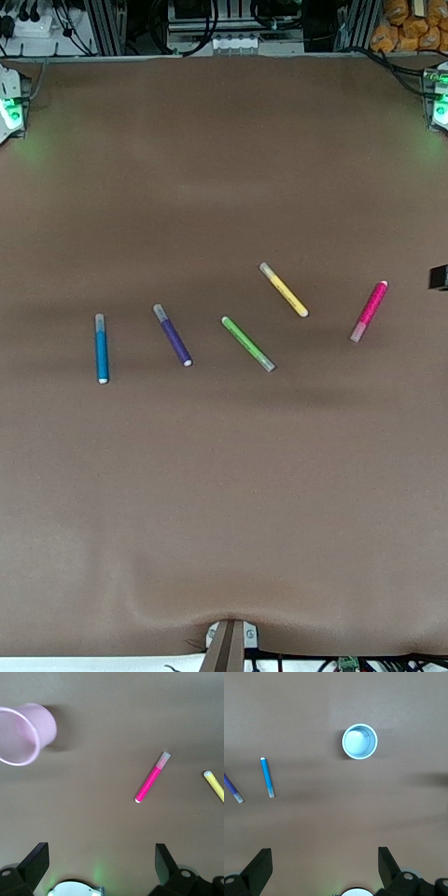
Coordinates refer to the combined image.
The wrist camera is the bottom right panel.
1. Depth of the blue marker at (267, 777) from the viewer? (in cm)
58.0 centimeters
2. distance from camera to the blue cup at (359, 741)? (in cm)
55.1 centimeters
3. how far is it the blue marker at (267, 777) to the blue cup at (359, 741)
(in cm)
31.3 centimeters
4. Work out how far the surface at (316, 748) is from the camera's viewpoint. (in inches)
22.2 inches
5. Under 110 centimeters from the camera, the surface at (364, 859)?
yes
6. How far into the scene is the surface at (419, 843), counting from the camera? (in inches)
25.2 inches
